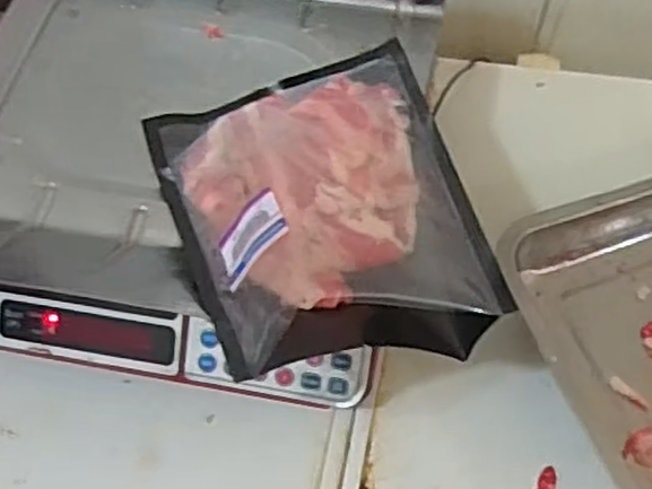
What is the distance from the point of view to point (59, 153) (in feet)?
1.92

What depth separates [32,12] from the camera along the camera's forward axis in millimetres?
656

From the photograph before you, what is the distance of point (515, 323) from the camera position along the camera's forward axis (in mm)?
577

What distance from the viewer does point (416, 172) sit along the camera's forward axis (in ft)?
1.80

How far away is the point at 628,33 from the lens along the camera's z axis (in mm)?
791

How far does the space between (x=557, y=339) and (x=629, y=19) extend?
37.2 cm

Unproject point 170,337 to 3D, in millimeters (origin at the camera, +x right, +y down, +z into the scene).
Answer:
(-112, 67, 562)

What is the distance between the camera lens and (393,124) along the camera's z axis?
562mm

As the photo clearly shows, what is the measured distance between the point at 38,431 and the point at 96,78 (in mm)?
272

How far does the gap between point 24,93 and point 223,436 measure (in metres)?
0.30

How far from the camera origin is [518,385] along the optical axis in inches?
22.37

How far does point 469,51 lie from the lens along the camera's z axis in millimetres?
806

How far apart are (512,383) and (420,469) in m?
0.09

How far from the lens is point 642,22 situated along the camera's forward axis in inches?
30.67

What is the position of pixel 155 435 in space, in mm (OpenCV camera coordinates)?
(-126, 141, 571)

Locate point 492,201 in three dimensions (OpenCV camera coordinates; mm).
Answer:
(141, -34, 689)
